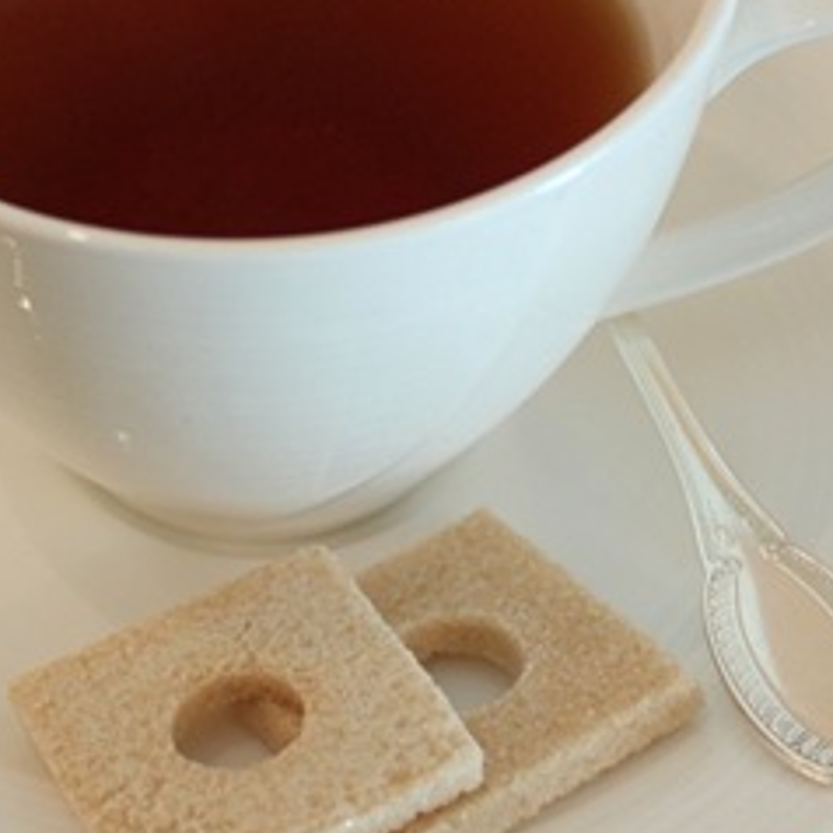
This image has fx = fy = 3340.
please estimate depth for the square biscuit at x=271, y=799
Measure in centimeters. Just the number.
29.8
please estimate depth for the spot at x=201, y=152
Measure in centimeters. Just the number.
35.1
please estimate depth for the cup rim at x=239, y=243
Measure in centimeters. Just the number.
28.8
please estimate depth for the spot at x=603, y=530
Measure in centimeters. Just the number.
33.4
